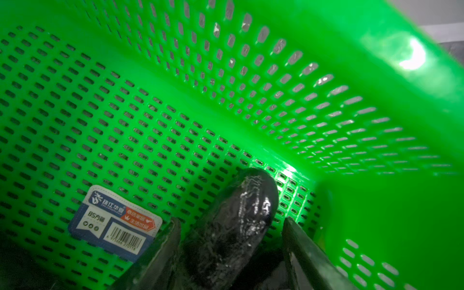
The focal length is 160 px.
How far is the green basket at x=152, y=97 from the end of the gripper fingers? No need to be exact.
=> Approx. 11 cm.
